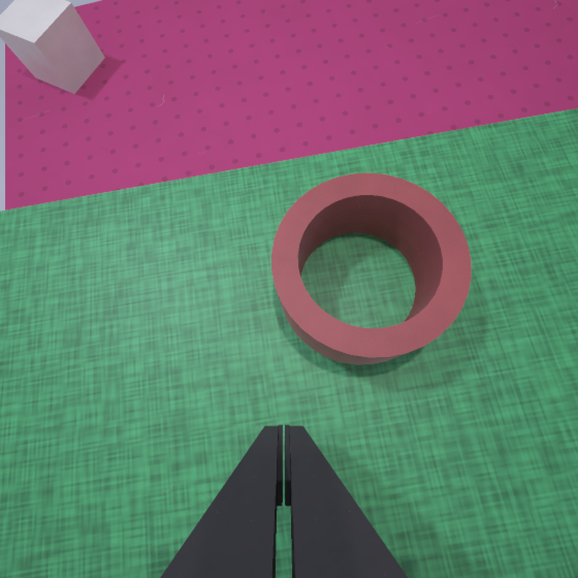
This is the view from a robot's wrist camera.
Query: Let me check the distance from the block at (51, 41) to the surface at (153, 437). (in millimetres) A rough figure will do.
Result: The direct distance between the block at (51, 41) and the surface at (153, 437) works out to 300 millimeters.
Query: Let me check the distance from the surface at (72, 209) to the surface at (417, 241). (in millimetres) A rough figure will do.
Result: The direct distance between the surface at (72, 209) and the surface at (417, 241) works out to 248 millimeters.
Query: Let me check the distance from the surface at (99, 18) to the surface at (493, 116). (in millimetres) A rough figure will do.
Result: The direct distance between the surface at (99, 18) and the surface at (493, 116) works out to 359 millimeters.
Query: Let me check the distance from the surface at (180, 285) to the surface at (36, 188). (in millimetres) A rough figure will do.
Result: The direct distance between the surface at (180, 285) and the surface at (36, 188) works out to 148 millimeters.
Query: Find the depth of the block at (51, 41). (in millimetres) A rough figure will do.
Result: Measured from the camera, the block at (51, 41) is 258 millimeters away.
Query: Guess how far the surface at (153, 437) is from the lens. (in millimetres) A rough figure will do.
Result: From the lens, the surface at (153, 437) is about 206 millimeters away.
